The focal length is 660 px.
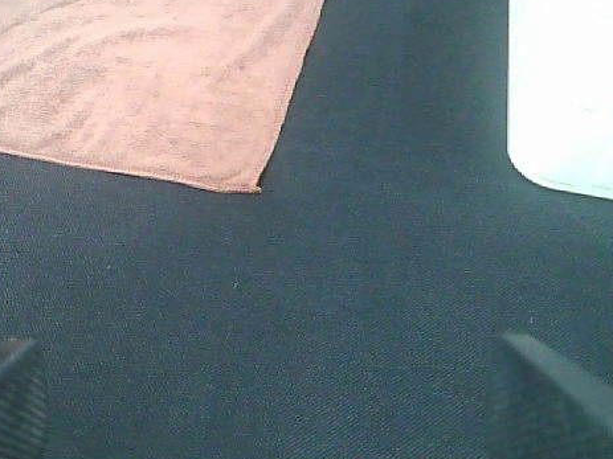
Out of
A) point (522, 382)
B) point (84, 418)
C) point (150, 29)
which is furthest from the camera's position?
point (150, 29)

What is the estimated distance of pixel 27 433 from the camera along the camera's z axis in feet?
0.351

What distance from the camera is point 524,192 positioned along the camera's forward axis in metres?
0.461

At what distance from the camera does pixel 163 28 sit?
546 mm

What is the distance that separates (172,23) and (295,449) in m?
0.370

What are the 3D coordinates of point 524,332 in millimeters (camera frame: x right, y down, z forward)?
(126, 60, 397)

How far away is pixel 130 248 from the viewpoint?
0.413 metres

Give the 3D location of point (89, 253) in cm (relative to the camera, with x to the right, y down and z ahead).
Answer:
(-13.6, 1.5, 40.9)

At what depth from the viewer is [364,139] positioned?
1.586 feet

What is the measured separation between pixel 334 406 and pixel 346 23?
0.339 m

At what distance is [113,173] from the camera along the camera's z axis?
44.9cm

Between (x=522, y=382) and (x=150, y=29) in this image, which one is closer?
(x=522, y=382)

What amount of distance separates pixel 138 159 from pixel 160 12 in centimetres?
17.0

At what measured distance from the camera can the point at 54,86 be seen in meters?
0.499

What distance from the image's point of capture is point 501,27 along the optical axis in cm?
56.9

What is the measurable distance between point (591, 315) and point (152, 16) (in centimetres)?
40.6

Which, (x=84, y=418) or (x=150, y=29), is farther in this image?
(x=150, y=29)

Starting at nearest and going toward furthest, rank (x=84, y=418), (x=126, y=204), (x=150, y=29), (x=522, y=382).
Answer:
1. (x=522, y=382)
2. (x=84, y=418)
3. (x=126, y=204)
4. (x=150, y=29)

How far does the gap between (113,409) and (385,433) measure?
5.69 inches

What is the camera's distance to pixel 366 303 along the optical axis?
0.401 m

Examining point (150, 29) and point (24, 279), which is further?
point (150, 29)

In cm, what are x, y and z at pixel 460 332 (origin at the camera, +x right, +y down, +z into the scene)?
(8.9, 6.0, 39.4)

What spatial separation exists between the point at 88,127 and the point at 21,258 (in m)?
0.118
